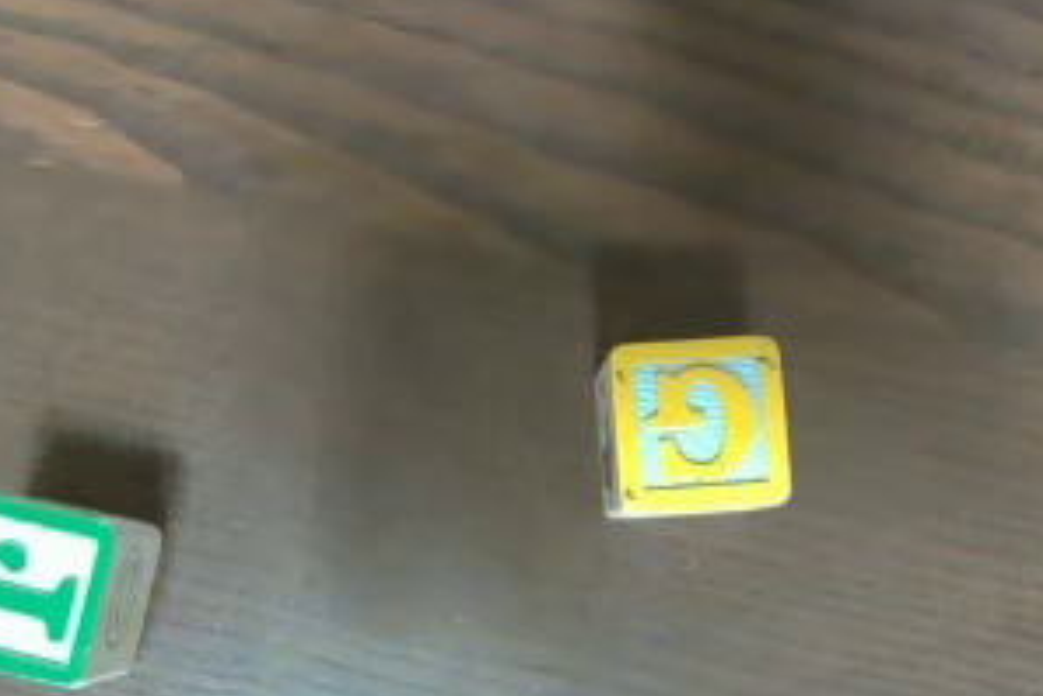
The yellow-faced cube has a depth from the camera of 202 mm.
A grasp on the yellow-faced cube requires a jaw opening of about 32 mm.
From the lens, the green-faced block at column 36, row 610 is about 201 mm away.
